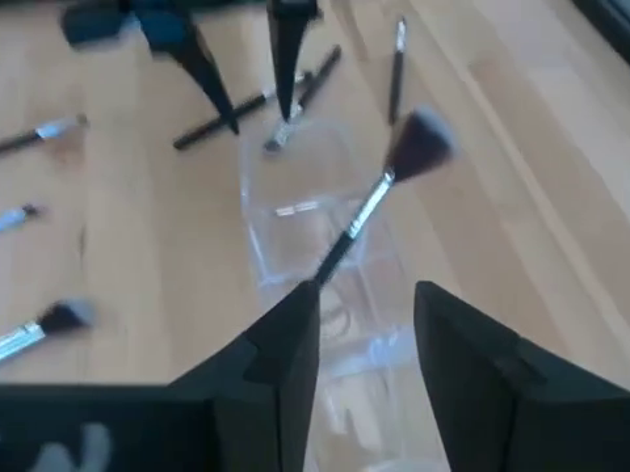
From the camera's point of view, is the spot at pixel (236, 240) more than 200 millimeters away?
yes

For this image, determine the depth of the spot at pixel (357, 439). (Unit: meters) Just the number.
0.236

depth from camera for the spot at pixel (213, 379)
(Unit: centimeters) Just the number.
6.1

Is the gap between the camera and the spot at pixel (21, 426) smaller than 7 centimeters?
yes

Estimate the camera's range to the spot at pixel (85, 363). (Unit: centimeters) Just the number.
26.4

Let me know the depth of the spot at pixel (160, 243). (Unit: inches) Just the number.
12.0

